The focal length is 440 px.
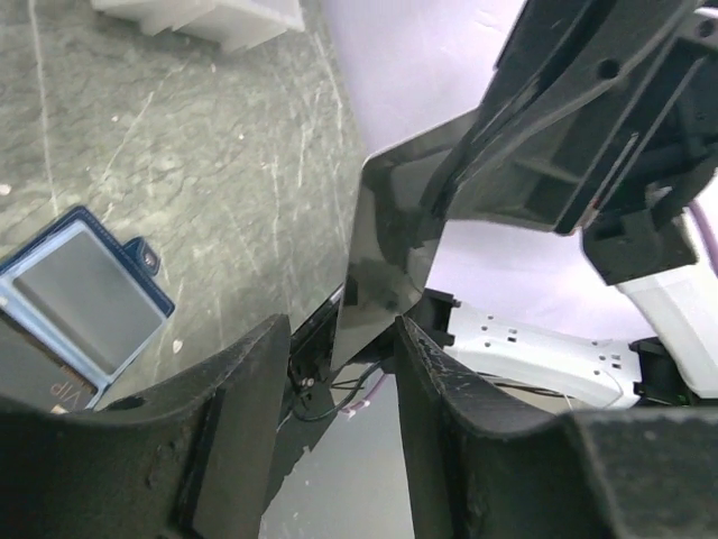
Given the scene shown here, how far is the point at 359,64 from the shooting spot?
678 mm

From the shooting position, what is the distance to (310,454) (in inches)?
19.14

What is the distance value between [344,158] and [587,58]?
1.589 ft

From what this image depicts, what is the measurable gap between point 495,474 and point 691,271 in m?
0.313

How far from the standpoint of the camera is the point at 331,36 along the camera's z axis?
620 millimetres

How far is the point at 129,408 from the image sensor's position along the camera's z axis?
0.222 feet

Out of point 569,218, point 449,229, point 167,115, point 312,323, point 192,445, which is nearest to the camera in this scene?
point 192,445

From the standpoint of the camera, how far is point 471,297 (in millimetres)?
782

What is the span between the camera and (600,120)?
17.0 cm

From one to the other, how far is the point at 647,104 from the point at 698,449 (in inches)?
7.55

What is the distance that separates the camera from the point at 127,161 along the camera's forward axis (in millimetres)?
334

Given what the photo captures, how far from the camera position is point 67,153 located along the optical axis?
296 millimetres

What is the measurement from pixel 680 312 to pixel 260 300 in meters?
0.360

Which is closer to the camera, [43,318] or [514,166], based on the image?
[514,166]

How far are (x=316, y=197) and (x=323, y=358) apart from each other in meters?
0.199

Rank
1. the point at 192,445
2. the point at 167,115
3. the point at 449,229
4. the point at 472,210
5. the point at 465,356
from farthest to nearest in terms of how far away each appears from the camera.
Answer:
1. the point at 449,229
2. the point at 465,356
3. the point at 167,115
4. the point at 472,210
5. the point at 192,445

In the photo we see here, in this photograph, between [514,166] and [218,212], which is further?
[218,212]

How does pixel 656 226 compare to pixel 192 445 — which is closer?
pixel 192 445

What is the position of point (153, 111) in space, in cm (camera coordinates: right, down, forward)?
(-16.8, -13.2, 35.8)

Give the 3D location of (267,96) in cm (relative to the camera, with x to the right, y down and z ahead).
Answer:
(-10.1, -19.6, 48.6)

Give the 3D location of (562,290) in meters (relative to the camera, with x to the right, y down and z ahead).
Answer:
(0.326, 0.028, 0.698)

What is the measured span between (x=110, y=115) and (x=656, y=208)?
379mm

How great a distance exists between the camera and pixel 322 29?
0.600 metres
